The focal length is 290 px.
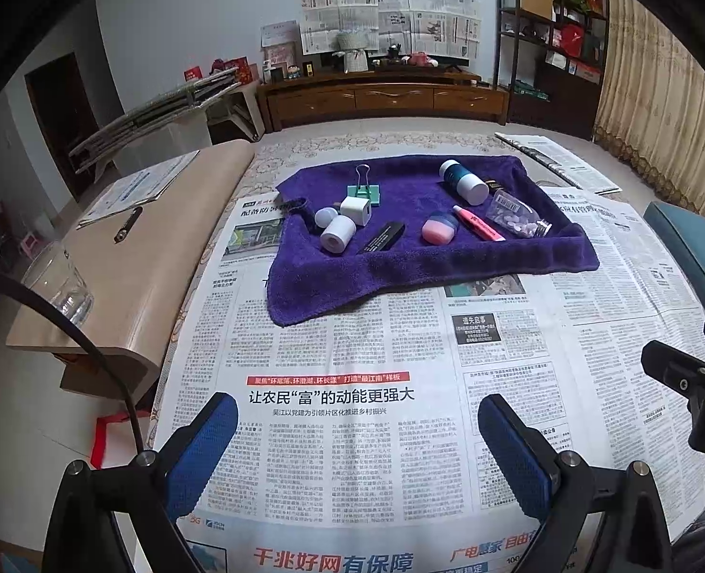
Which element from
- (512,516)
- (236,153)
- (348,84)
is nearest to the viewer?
(512,516)

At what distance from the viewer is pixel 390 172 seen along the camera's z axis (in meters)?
0.405

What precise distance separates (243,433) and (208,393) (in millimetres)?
52

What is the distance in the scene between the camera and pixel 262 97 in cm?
171.6

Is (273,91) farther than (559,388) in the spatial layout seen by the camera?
Yes

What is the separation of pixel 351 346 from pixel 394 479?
4.49 inches

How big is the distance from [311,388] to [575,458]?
0.646 feet

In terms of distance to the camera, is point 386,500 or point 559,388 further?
point 559,388

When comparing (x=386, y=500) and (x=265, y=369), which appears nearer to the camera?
(x=386, y=500)

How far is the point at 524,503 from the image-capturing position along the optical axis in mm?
55

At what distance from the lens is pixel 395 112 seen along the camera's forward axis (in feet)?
6.136

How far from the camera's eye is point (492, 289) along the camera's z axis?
271 millimetres

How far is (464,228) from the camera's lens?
32.9 centimetres

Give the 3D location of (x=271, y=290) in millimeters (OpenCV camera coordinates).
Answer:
(-77, 3, 271)

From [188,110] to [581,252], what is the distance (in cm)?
139.9

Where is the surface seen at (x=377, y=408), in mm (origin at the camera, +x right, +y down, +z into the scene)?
(19, 91, 207)

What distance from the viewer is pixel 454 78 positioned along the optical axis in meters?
1.643

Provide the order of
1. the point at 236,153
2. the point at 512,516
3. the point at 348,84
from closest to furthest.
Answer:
1. the point at 512,516
2. the point at 236,153
3. the point at 348,84

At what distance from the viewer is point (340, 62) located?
164.1 centimetres

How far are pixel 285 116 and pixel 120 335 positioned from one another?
2.095 m

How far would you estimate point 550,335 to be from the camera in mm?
230

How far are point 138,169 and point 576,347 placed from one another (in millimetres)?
1847

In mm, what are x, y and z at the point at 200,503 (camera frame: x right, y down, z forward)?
(-120, 164, 158)
